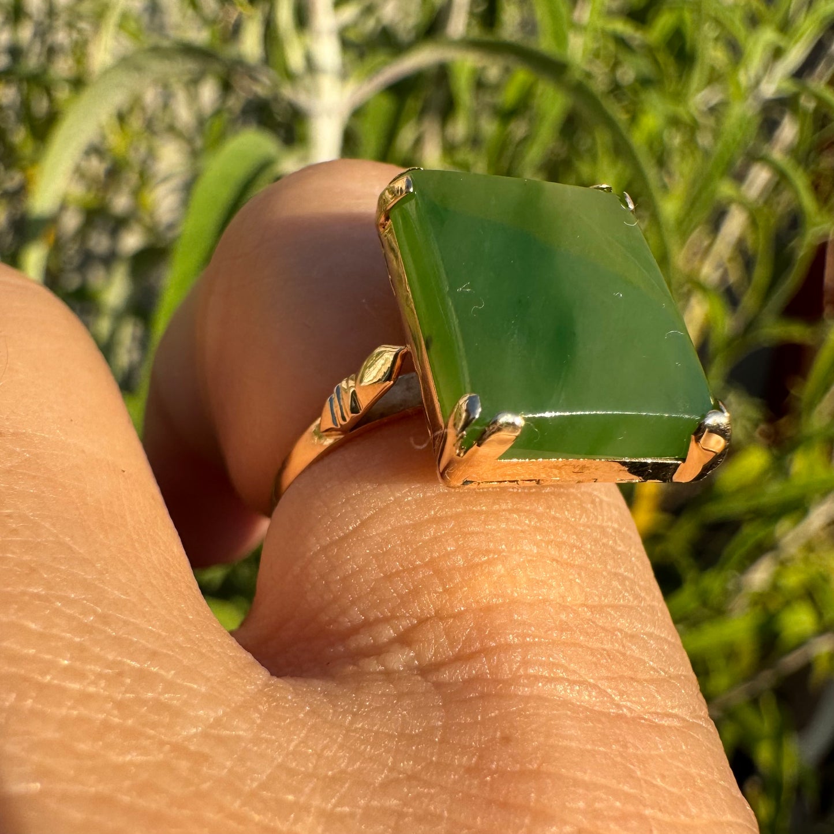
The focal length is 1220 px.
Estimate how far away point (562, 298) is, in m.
0.060
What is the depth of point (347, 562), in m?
0.061
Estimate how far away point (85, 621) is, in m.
0.053
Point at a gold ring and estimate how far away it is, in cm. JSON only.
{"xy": [526, 342], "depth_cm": 5.8}
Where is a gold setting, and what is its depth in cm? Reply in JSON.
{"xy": [449, 436], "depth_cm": 5.6}
